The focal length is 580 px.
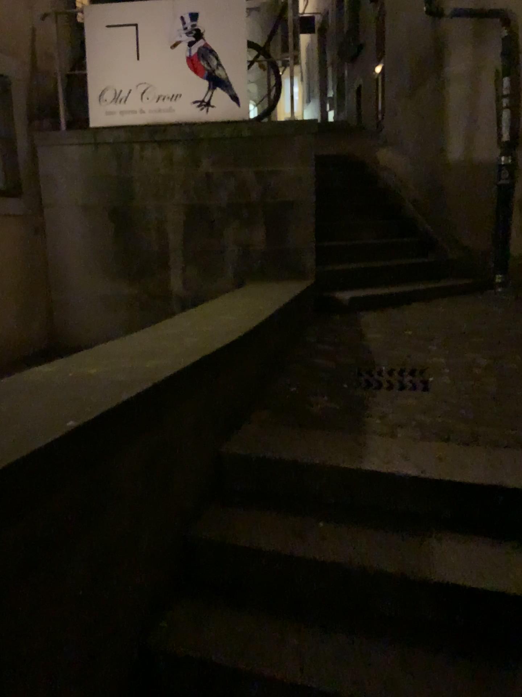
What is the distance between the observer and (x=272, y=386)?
2.80m

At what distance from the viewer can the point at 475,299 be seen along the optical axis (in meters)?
4.75

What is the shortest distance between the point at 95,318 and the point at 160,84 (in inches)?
75.5

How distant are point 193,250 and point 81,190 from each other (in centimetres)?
100

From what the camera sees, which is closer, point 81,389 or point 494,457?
point 81,389

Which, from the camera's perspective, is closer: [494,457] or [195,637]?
[195,637]

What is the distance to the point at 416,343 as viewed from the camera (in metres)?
3.59

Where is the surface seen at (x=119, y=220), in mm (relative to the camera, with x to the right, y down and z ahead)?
(-1122, -961, 4629)

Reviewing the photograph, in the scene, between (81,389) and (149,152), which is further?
(149,152)

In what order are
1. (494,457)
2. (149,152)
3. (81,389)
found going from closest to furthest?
(81,389) → (494,457) → (149,152)

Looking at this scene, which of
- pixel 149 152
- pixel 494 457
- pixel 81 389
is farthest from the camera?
pixel 149 152

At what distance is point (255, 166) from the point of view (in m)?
4.47

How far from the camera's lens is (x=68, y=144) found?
14.9 ft

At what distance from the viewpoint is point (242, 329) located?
246cm

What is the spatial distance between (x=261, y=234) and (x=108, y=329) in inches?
58.8

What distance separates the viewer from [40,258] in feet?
15.1

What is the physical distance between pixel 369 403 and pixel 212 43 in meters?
3.26

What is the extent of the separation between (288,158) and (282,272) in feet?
2.87

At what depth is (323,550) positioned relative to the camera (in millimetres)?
1742

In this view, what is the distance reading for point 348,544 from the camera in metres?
1.75

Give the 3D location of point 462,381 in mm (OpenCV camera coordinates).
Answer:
(984, 196, 2814)

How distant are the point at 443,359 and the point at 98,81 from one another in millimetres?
3353

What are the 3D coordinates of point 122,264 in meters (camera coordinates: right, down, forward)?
(-1.12, -0.62, 4.70)
